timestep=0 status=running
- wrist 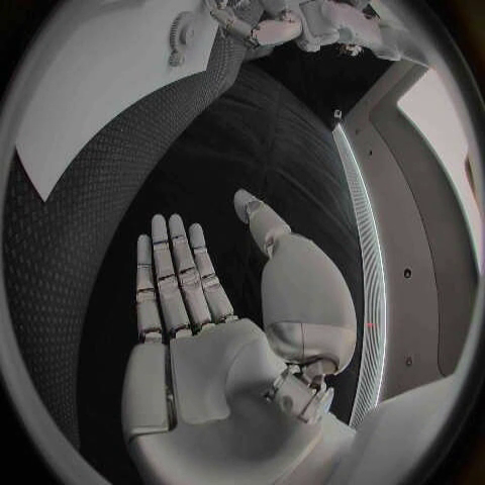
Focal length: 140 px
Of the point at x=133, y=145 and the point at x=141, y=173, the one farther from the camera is the point at x=141, y=173.
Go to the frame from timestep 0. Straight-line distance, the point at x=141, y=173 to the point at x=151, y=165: 1.5 inches.
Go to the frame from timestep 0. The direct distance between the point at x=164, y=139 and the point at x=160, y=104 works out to 3.2 inches.
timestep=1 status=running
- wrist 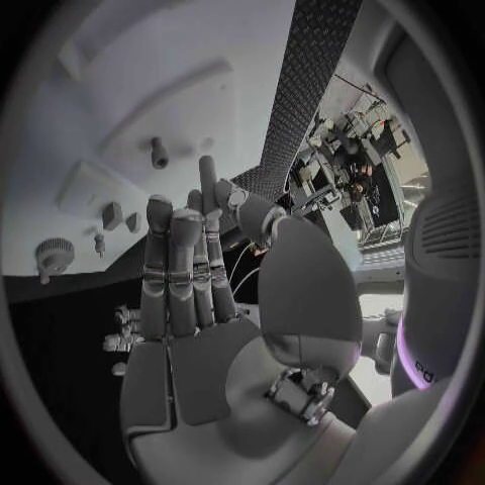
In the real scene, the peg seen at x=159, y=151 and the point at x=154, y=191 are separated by 2.8 inches, point to point.
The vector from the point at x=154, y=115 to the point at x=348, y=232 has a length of 138.4 inches.
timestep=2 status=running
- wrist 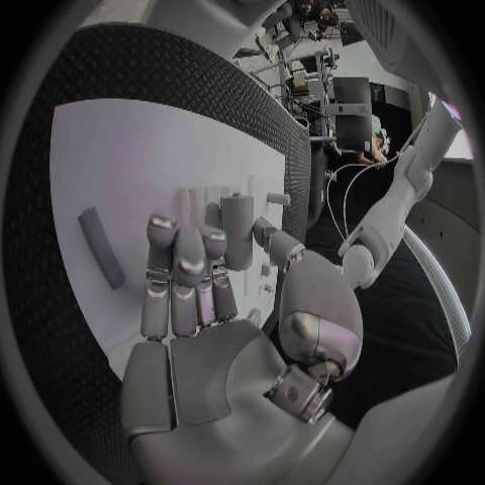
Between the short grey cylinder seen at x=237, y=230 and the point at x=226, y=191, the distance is 2.4 inches.
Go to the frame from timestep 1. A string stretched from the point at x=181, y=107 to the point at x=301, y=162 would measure 49.5 inches.
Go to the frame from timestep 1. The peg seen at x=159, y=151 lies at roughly 3.3 inches from the camera.
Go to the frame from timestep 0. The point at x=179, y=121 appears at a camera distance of 10.1 inches.
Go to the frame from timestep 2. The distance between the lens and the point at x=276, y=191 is 11.5 inches.
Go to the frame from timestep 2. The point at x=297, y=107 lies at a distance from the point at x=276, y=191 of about 47.3 inches.
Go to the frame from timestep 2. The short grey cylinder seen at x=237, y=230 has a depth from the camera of 5.3 inches.
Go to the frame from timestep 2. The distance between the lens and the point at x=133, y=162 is 3.4 inches.
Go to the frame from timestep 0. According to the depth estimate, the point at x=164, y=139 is 9.4 inches from the camera.
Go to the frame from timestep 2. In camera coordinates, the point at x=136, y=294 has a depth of 4.1 inches.
